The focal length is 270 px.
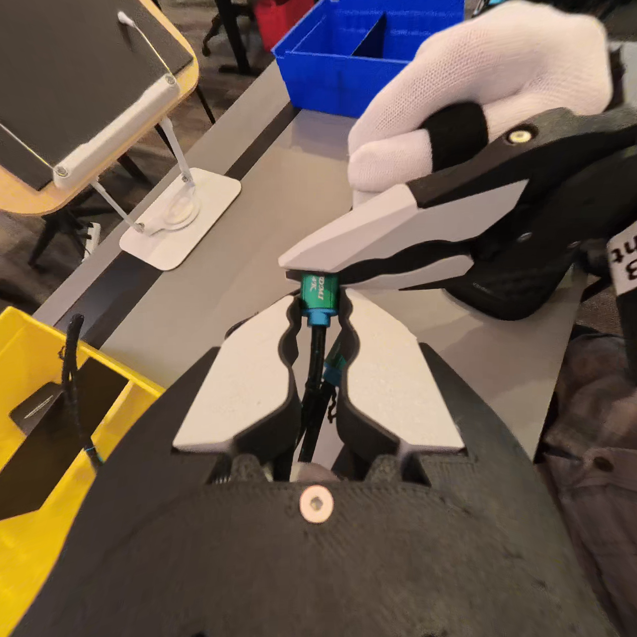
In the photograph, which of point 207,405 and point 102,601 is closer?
point 102,601

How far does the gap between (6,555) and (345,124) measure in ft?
2.542

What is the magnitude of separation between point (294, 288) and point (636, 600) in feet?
1.423

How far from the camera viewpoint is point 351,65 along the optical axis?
450 millimetres

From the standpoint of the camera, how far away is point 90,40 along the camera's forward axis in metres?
0.338

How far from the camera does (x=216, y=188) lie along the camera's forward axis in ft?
1.727

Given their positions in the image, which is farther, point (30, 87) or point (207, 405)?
point (30, 87)

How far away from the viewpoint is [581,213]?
11.6 cm

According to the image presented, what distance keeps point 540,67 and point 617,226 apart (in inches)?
3.31

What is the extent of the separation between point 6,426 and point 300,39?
84.4 centimetres

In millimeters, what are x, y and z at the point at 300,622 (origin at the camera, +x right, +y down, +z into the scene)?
(-3, 42, 37)

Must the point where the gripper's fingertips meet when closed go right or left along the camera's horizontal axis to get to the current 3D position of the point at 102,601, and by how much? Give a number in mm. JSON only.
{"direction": "left", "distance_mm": 32}

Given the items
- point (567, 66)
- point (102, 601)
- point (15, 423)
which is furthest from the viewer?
point (15, 423)

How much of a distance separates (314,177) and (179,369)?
400 mm

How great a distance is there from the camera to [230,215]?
495 millimetres

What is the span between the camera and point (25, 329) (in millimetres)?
363

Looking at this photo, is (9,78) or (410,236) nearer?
(410,236)

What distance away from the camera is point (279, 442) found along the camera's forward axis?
0.237 feet

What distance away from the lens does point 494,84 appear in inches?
4.04

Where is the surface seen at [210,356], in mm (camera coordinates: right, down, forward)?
(-36, 12, 89)

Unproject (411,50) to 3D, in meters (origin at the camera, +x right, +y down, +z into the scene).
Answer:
(0.191, -0.553, 0.551)

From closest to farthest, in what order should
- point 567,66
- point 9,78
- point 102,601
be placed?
point 102,601
point 567,66
point 9,78

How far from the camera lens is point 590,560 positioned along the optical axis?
0.243m

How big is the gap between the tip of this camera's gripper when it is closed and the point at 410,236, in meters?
0.055

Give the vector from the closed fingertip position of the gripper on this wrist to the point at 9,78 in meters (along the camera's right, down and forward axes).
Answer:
(-0.354, -0.265, 0.164)

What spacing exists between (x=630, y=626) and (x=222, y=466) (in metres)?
0.378

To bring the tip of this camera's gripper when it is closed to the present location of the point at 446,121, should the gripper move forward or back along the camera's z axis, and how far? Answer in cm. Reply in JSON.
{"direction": "back", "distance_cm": 3.5}
